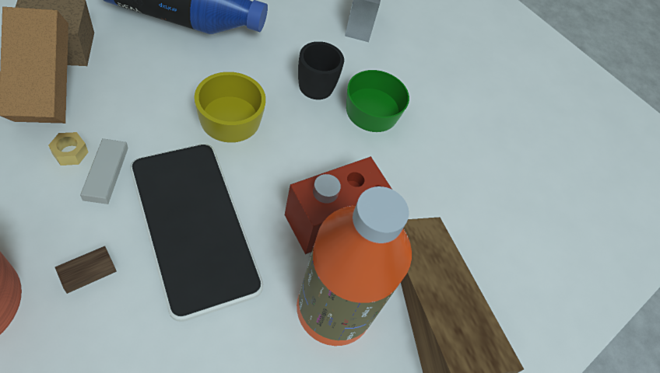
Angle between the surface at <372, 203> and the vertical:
90 degrees
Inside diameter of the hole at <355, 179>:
1.5 centimeters
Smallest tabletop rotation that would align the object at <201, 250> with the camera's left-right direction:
67 degrees
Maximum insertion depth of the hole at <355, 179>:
1.4 centimeters
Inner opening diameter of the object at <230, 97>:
5.8 centimeters
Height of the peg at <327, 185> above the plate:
1.0 centimeters
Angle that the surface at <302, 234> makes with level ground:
90 degrees
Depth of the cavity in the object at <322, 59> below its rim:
3.9 centimeters
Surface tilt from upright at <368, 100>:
90 degrees
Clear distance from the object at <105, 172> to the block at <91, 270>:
4.4 centimeters
